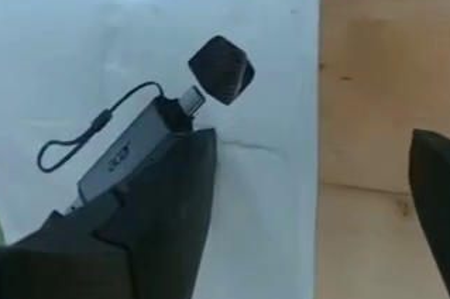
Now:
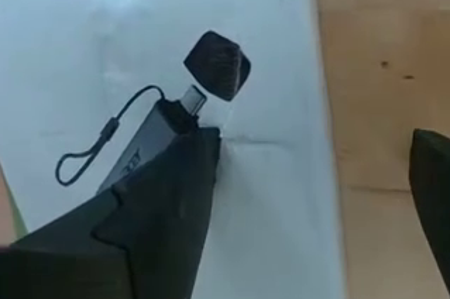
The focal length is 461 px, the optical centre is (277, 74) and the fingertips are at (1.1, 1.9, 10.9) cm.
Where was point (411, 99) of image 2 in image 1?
[348, 99]
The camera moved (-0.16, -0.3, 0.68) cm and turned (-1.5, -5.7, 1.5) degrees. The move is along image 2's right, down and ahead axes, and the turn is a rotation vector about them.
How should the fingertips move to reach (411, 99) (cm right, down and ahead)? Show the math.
In image 1: (348, 99)
Lens distortion: small
With the camera's turn undone = (348, 99) rotated by (1.5, 5.7, -1.5) degrees = (396, 85)
Disparity in x = 396 - 411 = -15 px
Pixels from centre = 396 - 277 = 119 px
Depth = (focal length · move right - pixels from centre · move ahead) / disparity = (461 · (-0.16) - 119 · 0.68) / (-15) = (-73.76 - 80.92) / (-15) = -154.68 / (-15) = 10.3 cm
Right of the camera = (x - centre x) · depth / focal length = (411 - 277) · 10.3 / 461 = 3.0 cm
Down from the camera = (y - centre y) · depth / focal length = (99 - 74) · 10.3 / 461 = 0.6 cm
Offset = (right, down, depth) - fingertips = (3.0, 0.6, 10.3) - (1.1, 1.9, 10.9) = (1.9, -1.3, -0.6) cm
Between the fingers? maybe
